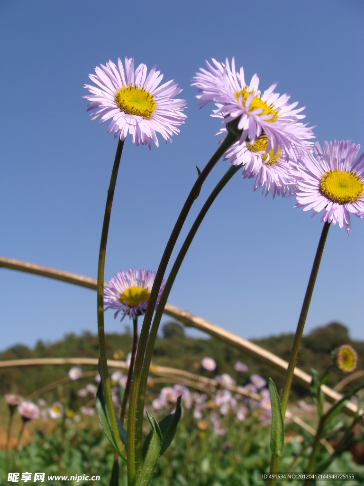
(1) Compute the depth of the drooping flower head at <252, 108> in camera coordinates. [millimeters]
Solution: 132 mm
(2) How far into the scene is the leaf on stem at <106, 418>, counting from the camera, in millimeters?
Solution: 153 mm
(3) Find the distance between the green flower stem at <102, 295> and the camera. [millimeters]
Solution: 154 mm
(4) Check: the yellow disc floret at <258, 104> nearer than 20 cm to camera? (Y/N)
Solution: Y
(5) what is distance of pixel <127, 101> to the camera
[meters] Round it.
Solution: 0.16 m
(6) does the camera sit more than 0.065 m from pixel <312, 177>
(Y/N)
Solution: Y
